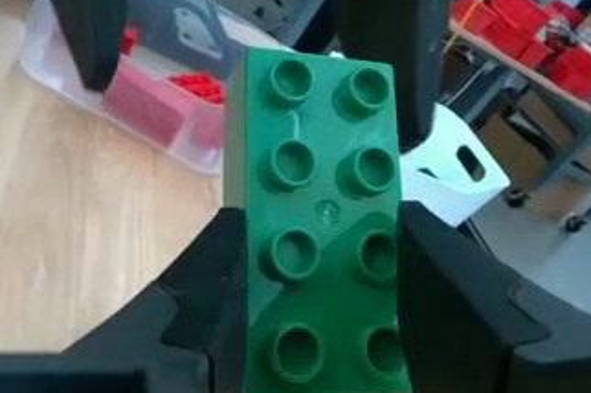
### With the photo rotated by two full turns, is the green block at <312, 155> to the right or left of the red block at <145, 101>?
right

### If you average the pixel positions of the green block at <312, 155> and the red block at <145, 101>, is the result to the right or left of the red block at <145, 101>?
right

### Would the green block at <312, 155> need a longer hook than the red block at <145, 101> to pull it in to the camera?
no

### Is it false that the red block at <145, 101> is closer to the camera than the green block at <312, 155>?
yes

